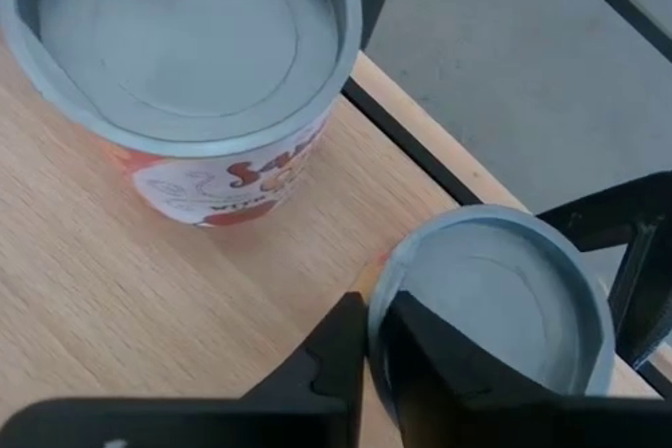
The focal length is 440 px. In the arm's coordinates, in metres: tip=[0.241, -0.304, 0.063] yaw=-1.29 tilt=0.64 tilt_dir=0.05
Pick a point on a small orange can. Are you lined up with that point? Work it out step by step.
Small orange can: at (496, 310)
Going straight down, the gripper lands at: (356, 319)
Error right in the image ≈ 0.031 m
Error up in the image ≈ 0.000 m
Image right, in the arm's axes = (cos(yaw), sin(yaw)) = (cos(-1.29), sin(-1.29)) = (0.277, -0.961)
Image up, in the arm's axes = (-sin(yaw), cos(yaw)) = (0.961, 0.277)
Move = error right × image right + error up × image up = 0.031 × (0.277, -0.961) + 0.000 × (0.961, 0.277) = (0.009, -0.030) m
Goal = tip + move = (0.241, -0.304) + (0.009, -0.030) = (0.250, -0.334) m
Length of the move = √(0.009² + (-0.030)²) = 0.031 m
Lined up (within 0.02 m)? 0.031 ≥ 0.02, so no
